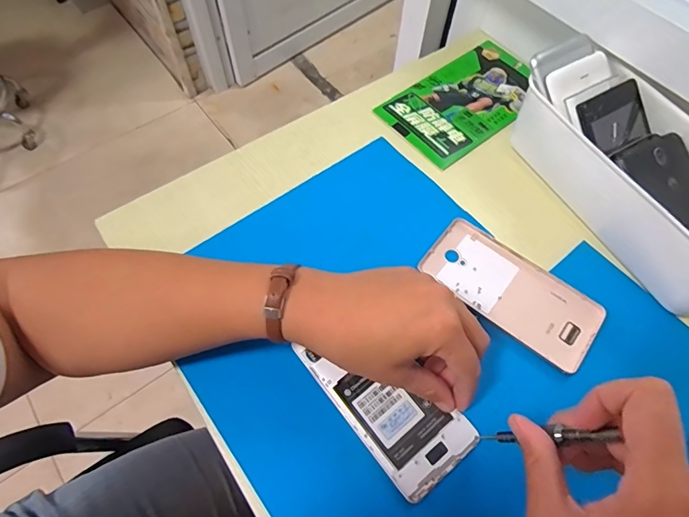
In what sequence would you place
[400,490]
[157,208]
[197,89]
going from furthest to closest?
[197,89] > [157,208] > [400,490]

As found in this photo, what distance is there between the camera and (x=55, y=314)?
0.935 feet

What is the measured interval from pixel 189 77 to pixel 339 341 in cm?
141.9

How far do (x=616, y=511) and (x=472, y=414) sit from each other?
13.2 centimetres

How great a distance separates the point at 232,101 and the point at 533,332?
1.441 m

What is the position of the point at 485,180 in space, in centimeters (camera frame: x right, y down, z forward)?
(14.1, -7.8, 42.6)

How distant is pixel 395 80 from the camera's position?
485 mm

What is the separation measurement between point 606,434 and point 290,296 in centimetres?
18.8

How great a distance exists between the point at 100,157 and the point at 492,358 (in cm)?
143.8

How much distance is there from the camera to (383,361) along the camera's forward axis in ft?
0.877

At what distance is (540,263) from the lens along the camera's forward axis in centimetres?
37.9

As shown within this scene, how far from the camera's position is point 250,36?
56.32 inches

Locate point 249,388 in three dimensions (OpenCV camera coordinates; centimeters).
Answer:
(-7.3, 10.0, 32.6)

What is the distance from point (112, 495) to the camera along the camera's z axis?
435 millimetres

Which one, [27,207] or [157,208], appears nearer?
[157,208]

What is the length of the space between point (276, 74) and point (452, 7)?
44.96 inches

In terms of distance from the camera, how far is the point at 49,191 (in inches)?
52.47

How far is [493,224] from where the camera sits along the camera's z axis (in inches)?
15.85

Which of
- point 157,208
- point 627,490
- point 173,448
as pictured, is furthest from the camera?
point 173,448

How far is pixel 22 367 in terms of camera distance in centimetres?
30.9

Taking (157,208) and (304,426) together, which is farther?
(157,208)

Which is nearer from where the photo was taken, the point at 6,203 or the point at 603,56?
the point at 603,56

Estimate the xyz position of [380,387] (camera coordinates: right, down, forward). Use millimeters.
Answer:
(27, 98, 323)
